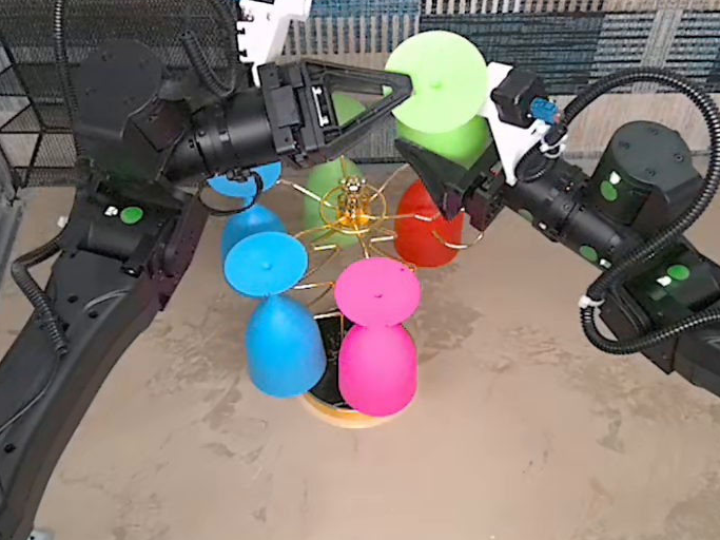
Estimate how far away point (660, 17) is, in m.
1.079
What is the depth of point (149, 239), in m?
0.534
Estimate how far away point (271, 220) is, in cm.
85.9
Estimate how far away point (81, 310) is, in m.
0.504
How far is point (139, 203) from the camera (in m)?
0.564
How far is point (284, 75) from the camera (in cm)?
55.2
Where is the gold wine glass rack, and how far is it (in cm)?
(348, 230), 77.7 cm
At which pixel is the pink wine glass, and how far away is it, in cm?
(377, 293), 71.0 cm
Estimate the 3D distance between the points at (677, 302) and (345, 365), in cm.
34.3
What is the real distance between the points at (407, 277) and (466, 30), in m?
0.502
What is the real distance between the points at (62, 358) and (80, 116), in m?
0.149
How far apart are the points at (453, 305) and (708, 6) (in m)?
0.522
